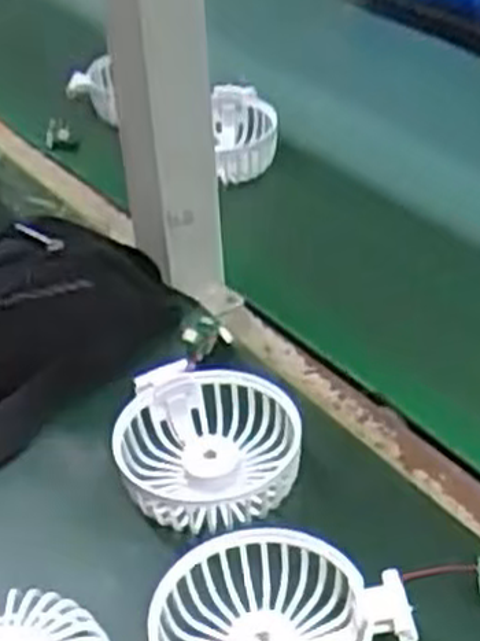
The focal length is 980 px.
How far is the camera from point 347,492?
48.3cm

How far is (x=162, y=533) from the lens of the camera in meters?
0.46

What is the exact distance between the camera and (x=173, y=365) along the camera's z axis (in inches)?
20.05

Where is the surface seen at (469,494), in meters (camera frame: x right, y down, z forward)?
(0.112, 0.085, 0.472)

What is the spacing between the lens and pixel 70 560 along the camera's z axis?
46.1cm

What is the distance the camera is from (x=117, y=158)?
0.80 m

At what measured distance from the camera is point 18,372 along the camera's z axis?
524 mm

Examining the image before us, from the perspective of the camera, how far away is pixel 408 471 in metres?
0.48

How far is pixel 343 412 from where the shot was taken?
0.52 metres

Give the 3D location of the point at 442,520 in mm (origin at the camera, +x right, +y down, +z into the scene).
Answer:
(97, 96, 462)

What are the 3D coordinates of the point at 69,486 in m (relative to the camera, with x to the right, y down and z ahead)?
(-0.088, 0.086, 0.502)

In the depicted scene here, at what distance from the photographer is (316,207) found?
28.66 inches

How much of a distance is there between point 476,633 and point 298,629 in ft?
0.25
